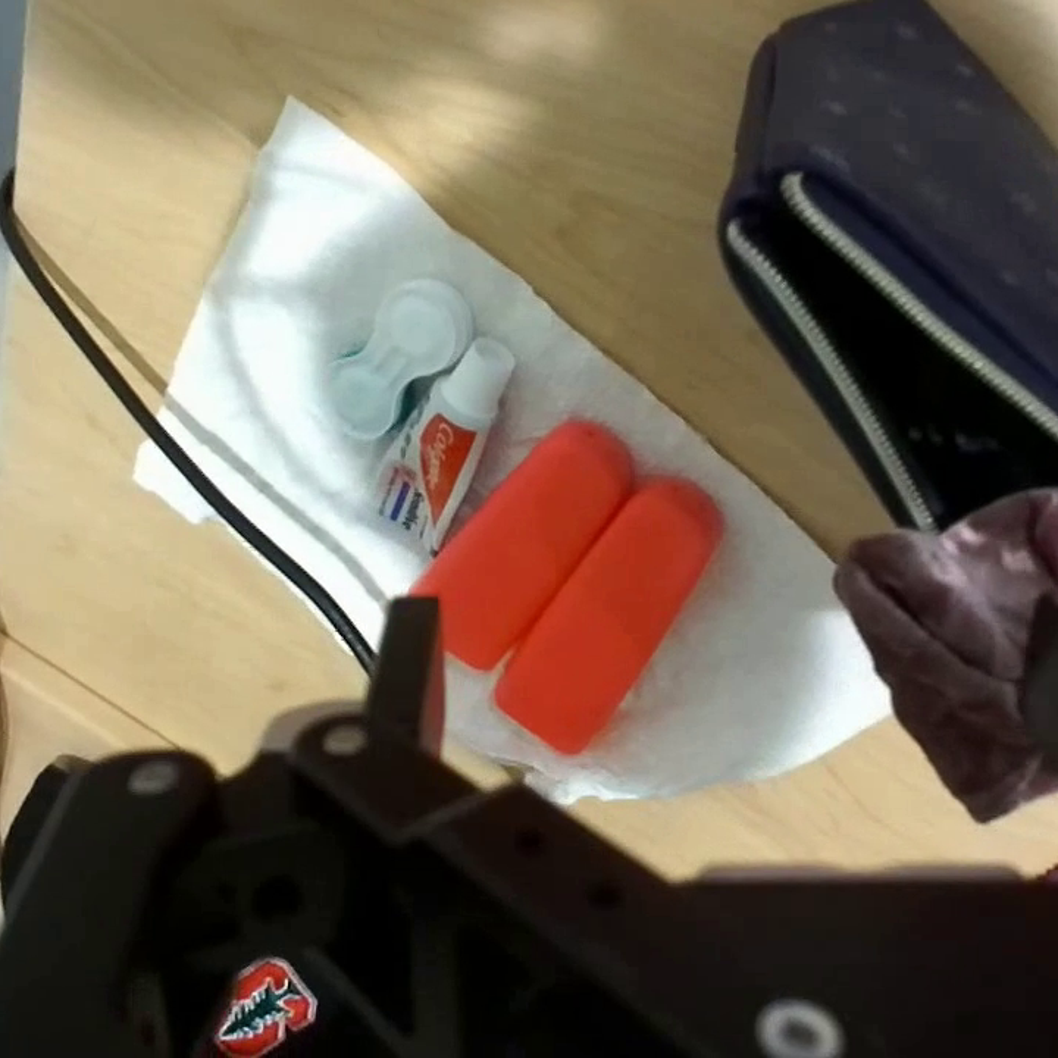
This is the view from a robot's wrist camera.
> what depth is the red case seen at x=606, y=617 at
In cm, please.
Approximately 36.8 cm.
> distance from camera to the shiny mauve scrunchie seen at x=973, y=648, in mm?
Approximately 178 mm.
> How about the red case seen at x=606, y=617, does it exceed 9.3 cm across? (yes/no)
No.
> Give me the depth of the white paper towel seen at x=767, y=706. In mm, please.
Approximately 374 mm.
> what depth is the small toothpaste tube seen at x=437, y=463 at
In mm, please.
Approximately 370 mm.
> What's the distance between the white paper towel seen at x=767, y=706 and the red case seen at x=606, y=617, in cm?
Approximately 6.5 cm.
